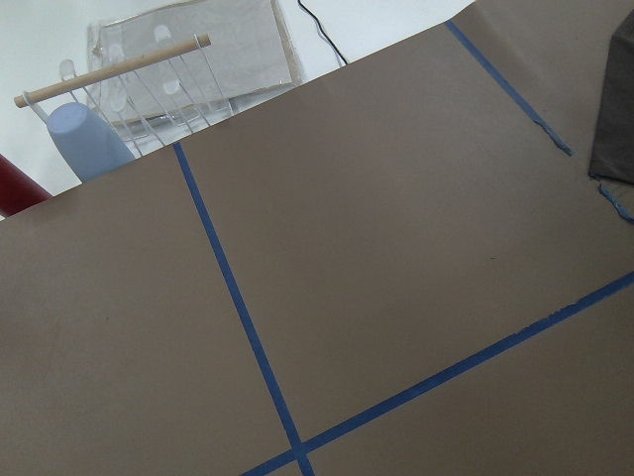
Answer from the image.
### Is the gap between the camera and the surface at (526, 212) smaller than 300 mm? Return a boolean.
False

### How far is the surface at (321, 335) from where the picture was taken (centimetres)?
Roughly 46.7 cm

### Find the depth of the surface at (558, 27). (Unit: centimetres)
Roughly 60.1 cm

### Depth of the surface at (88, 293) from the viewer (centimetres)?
Roughly 51.9 cm

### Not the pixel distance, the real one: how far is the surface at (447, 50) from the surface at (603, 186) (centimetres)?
Roughly 26.2 cm

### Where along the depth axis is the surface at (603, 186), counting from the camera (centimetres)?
Roughly 49.8 cm

